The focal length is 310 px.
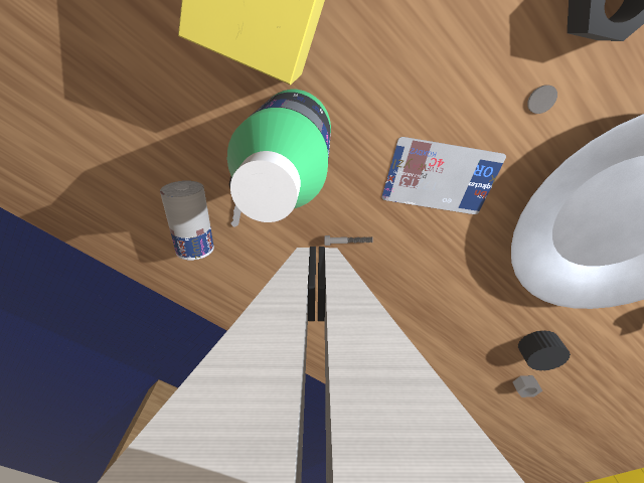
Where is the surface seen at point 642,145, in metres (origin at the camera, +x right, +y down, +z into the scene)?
(0.232, -0.069, 0.222)

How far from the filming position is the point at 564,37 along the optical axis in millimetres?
196

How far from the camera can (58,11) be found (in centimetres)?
20.1

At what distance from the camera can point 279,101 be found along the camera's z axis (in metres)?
0.178

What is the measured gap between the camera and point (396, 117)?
227 millimetres

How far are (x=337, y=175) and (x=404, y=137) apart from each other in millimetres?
59

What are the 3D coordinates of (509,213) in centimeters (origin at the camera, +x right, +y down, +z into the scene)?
(16.3, -2.4, 26.6)

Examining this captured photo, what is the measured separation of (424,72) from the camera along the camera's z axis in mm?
211

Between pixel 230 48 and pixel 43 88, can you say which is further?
pixel 43 88

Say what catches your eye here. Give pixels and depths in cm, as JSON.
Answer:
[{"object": "plate", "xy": [588, 225], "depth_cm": 26.5}, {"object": "bottle", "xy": [280, 156], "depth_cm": 13.8}, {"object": "battery", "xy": [188, 218], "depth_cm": 24.8}, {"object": "nut", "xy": [527, 386], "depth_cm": 38.0}, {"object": "coin", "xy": [542, 99], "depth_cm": 21.4}, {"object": "card", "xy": [441, 175], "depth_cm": 24.9}]

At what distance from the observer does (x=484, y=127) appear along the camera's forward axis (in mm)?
228

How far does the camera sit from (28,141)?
25.0 centimetres

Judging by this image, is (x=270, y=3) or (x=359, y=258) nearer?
(x=270, y=3)

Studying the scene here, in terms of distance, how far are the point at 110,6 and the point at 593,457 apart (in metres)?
0.825

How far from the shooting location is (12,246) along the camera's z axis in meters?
1.374

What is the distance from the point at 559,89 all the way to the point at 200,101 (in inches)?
10.04

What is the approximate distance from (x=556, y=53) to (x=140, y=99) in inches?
11.47

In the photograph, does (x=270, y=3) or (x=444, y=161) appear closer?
(x=270, y=3)
